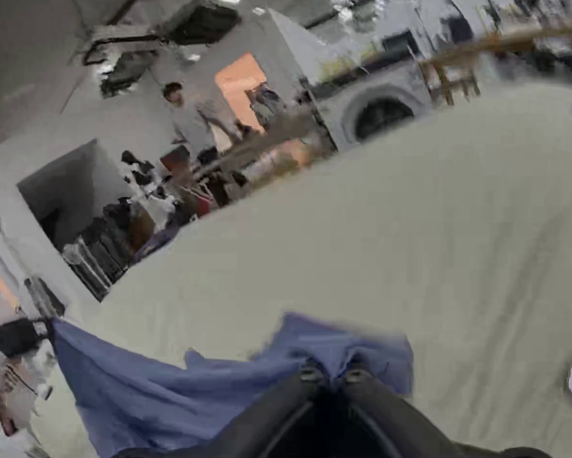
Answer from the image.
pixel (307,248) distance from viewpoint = 0.55 m
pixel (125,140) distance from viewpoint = 4.96 m
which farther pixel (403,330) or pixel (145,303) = Pixel (145,303)
